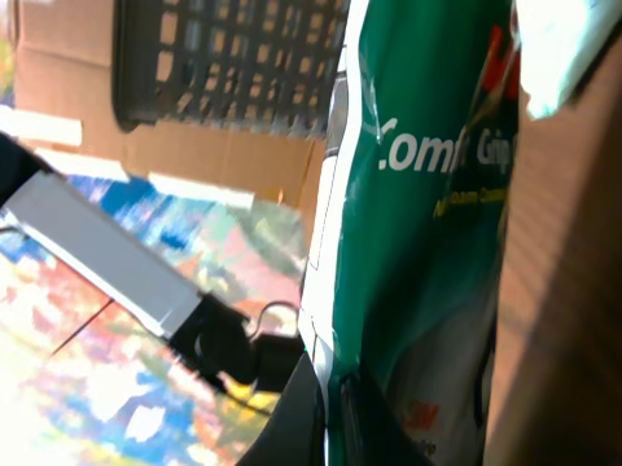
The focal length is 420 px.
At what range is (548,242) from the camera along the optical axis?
0.603 ft

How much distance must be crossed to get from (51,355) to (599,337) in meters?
1.200

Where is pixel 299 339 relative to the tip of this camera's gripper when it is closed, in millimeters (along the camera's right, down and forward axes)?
(-15, 84, 372)

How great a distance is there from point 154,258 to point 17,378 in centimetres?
90.1

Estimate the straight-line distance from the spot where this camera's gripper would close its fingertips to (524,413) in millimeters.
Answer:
131

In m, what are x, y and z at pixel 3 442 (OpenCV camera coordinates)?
(-0.748, 0.510, 1.041)

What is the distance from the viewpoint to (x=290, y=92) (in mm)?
451

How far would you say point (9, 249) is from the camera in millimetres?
1018

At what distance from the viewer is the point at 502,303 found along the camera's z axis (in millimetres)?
208

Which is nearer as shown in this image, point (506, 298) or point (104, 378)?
point (506, 298)

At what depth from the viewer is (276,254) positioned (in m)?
1.039

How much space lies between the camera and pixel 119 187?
3.124 ft

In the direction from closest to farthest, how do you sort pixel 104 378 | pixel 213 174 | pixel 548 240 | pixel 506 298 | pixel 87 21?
1. pixel 548 240
2. pixel 506 298
3. pixel 87 21
4. pixel 213 174
5. pixel 104 378

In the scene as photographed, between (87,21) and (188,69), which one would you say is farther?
(87,21)

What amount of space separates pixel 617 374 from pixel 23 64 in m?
0.978

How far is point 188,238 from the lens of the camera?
1.011m

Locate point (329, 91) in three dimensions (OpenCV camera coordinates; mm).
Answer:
(21, -154, 454)

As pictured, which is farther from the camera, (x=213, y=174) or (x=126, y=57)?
(x=213, y=174)

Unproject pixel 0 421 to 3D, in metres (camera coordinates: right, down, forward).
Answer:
(-0.753, 0.458, 1.039)

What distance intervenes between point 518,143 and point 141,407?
44.94 inches

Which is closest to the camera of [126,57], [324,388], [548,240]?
[324,388]

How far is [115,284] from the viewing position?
1.321 feet

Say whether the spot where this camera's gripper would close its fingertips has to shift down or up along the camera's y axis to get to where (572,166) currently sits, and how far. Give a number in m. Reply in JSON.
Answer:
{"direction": "up", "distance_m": 0.064}

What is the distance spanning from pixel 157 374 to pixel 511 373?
1.060 m

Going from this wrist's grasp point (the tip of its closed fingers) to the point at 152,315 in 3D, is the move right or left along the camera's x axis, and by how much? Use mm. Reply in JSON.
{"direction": "left", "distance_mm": 154}

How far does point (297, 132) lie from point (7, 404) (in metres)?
1.058

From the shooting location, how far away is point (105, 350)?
1.064 metres
